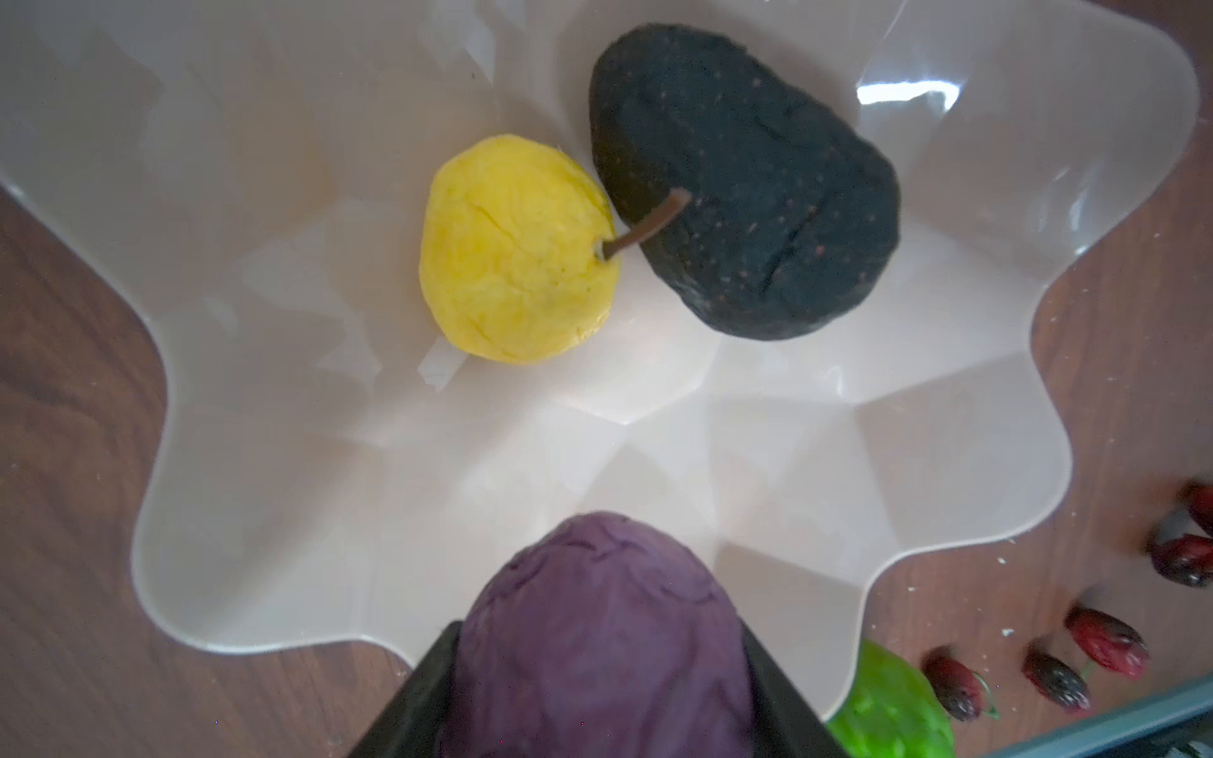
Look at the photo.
From the camera's view, the space between the yellow fruit near 515,275 and the black avocado lies on which side of the black avocado, left or right?
left
If you're looking at the yellow fruit near 515,275 in the image and want to look at the black avocado next, which way do you shift your gaze, right or left?
right
